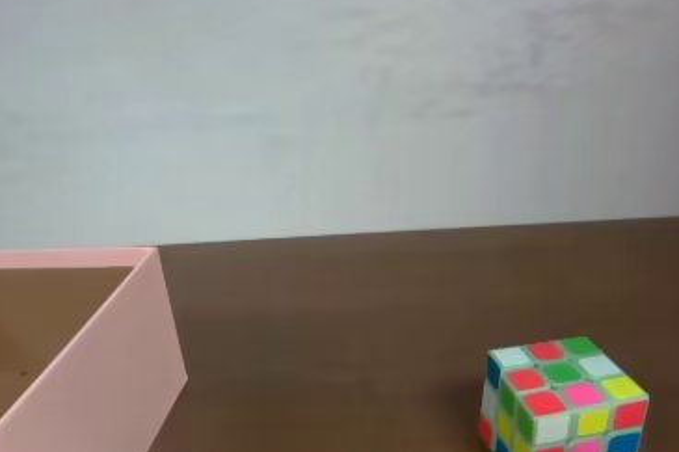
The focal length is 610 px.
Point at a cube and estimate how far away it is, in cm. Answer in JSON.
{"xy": [564, 408], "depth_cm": 27.8}
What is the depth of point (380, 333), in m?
0.458
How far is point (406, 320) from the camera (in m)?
0.470
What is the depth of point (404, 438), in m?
0.357
